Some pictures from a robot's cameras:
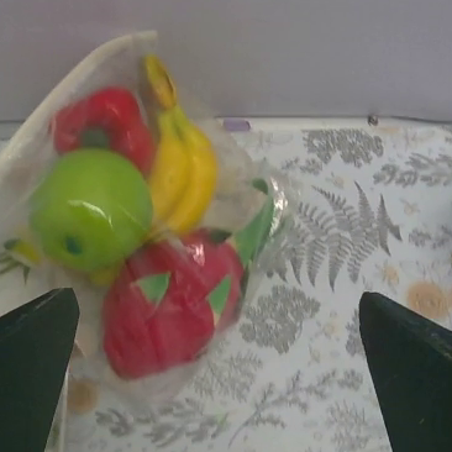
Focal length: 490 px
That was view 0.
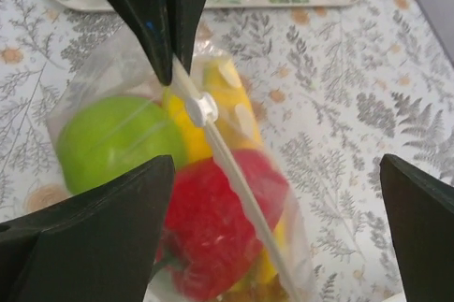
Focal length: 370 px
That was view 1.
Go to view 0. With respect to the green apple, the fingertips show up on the right side of the frame.
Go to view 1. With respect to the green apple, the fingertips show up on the right side of the frame.
